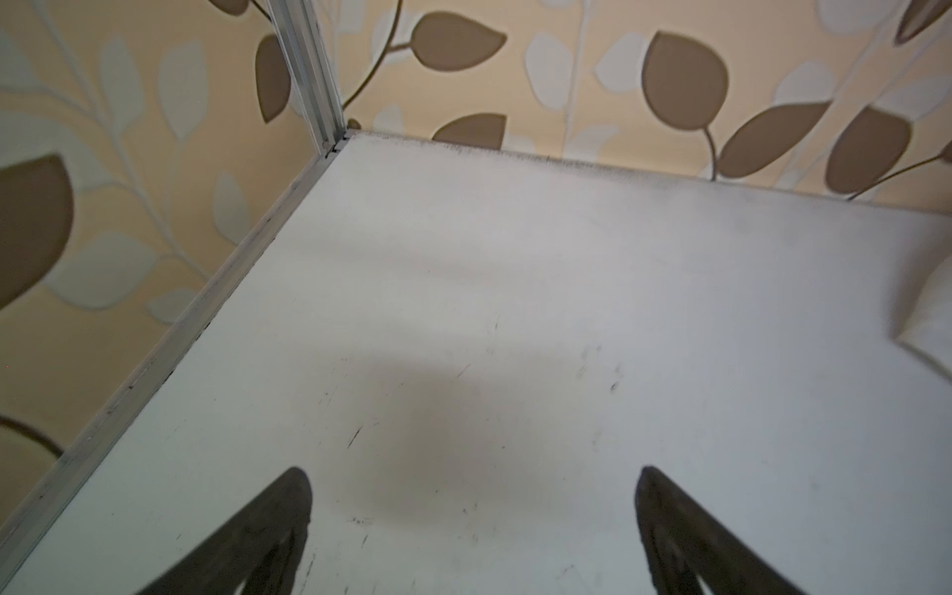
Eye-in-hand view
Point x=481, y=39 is one hundred millimetres above the table.
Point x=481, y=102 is forty millimetres above the table.
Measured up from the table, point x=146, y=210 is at forty-three millimetres.
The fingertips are one hundred seventeen millimetres off the table.
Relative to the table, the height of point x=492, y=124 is sixteen millimetres.
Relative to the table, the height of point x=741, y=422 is zero millimetres.
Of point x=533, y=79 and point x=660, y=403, point x=660, y=403 is lower.
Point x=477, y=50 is eighty-nine millimetres above the table.
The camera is two hundred twenty-three millimetres above the table.
